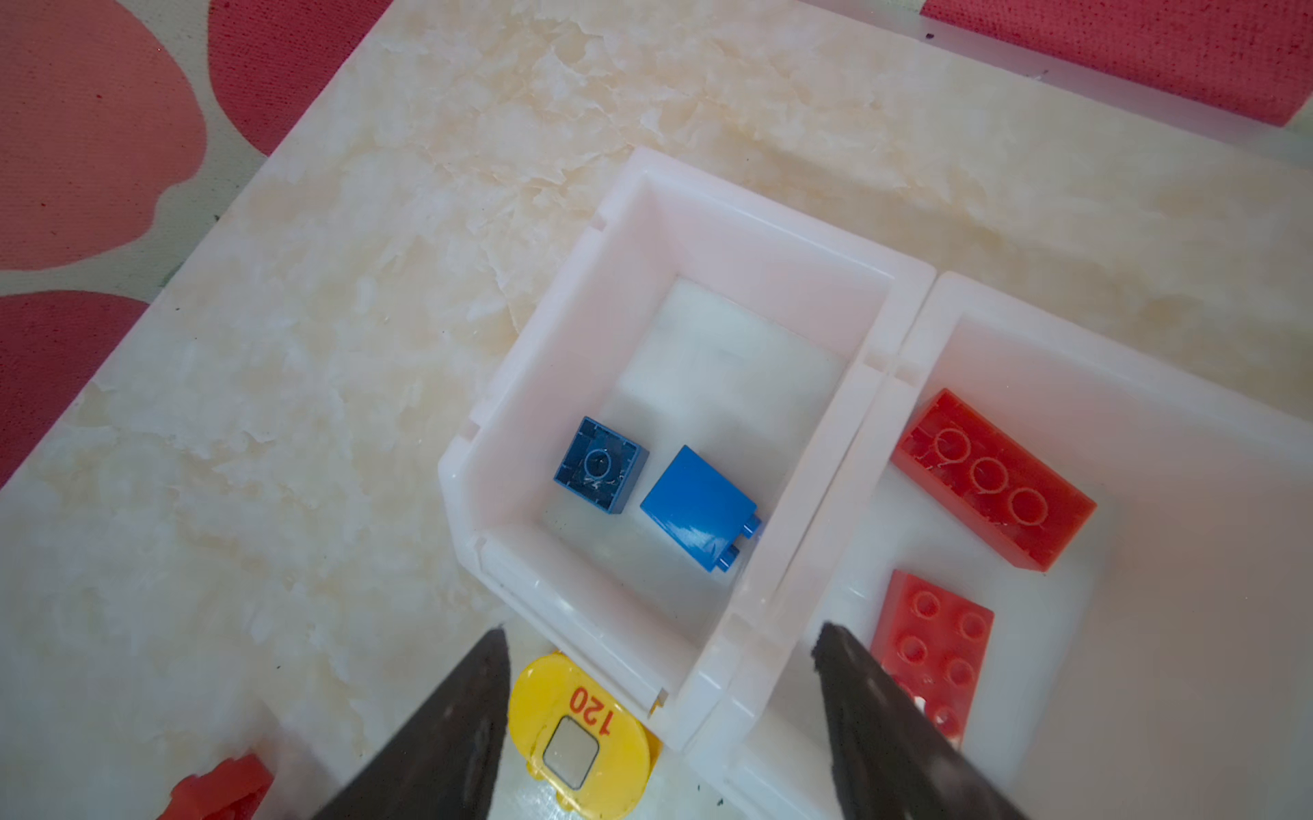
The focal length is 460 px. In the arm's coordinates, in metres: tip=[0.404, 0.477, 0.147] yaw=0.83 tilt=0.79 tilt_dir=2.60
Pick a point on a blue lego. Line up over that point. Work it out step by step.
Blue lego: pixel (695, 505)
Going straight down, the gripper lands at: (711, 592)
Offset right in the picture ≈ -0.002 m
Offset up in the picture ≈ 0.035 m
Picture right, in the arm's axes = (cos(yaw), sin(yaw)) = (cos(0.83), sin(0.83)) = (0.675, 0.738)
Picture up, in the arm's axes = (-sin(yaw), cos(yaw)) = (-0.738, 0.675)
Move = offset right * picture right + offset up * picture up = -0.002 * (0.675, 0.738) + 0.035 * (-0.738, 0.675) = (-0.027, 0.022) m
New position = tip + move = (0.404, 0.477) + (-0.027, 0.022) = (0.377, 0.499) m
Length of the move = sqrt((-0.027)^2 + 0.022^2) = 0.035 m
Already lined up (within 0.02 m)? 0.035 >= 0.02, so no
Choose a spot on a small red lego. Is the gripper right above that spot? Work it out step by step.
Small red lego: pixel (932, 633)
Going straight down, the gripper lands at: (711, 592)
Offset right in the picture ≈ 0.085 m
Offset up in the picture ≈ -0.012 m
Picture right, in the arm's axes = (cos(yaw), sin(yaw)) = (cos(0.83), sin(0.83)) = (0.675, 0.738)
Picture up, in the arm's axes = (-sin(yaw), cos(yaw)) = (-0.738, 0.675)
Move = offset right * picture right + offset up * picture up = 0.085 * (0.675, 0.738) + (-0.012) * (-0.738, 0.675) = (0.066, 0.055) m
New position = tip + move = (0.404, 0.477) + (0.066, 0.055) = (0.470, 0.532) m
Length of the move = sqrt(0.066^2 + 0.055^2) = 0.086 m
Lined up (within 0.02 m)? 0.086 >= 0.02, so no
